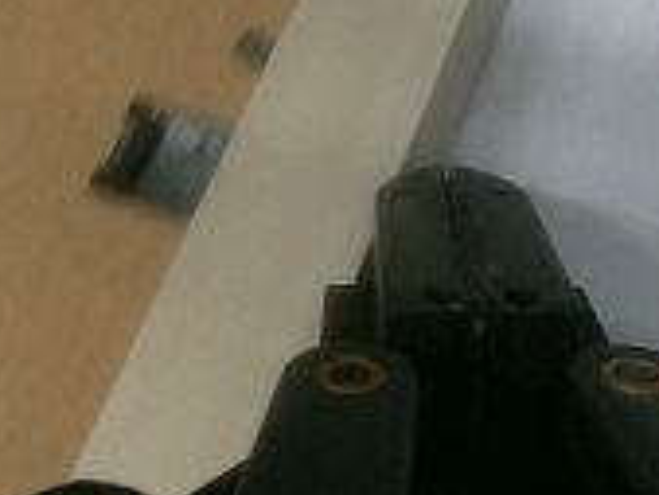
the small metal clip seen at (169,150) camera depth ... 5.5 inches
range to the point at (501,259) ... 3.2 inches
depth to the point at (325,103) ... 4.6 inches
line length the point at (345,368) to the small metal clip seen at (169,150) ... 3.0 inches
